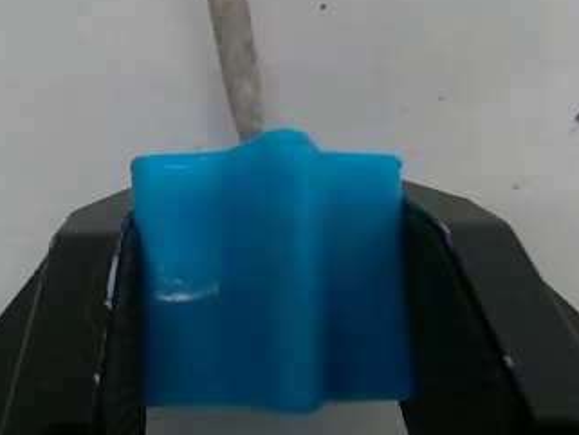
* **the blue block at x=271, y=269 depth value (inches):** 3
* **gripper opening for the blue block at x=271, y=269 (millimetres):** 29
